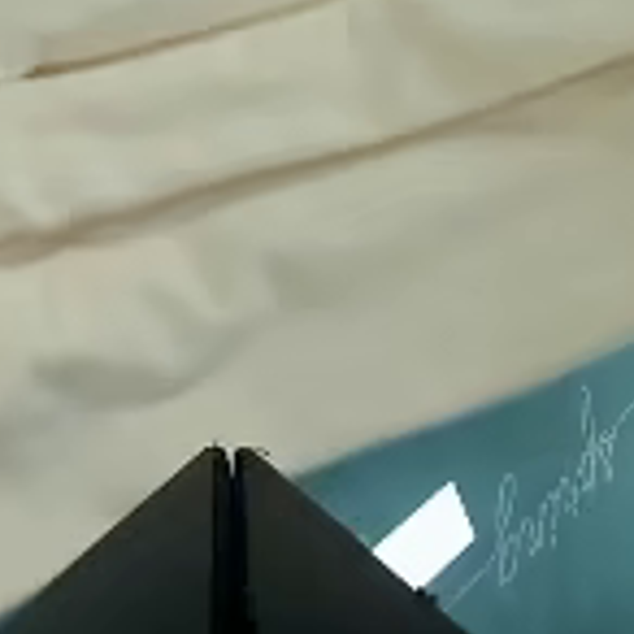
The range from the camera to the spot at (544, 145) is 46.8 cm.
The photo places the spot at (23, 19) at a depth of 30.5 cm.
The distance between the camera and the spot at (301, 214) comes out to 36.9 cm.
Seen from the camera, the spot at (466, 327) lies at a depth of 42.3 cm.
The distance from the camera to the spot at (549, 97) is 47.6 cm.
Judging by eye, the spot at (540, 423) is 45.0 cm from the camera.
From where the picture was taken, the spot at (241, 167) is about 35.6 cm away.
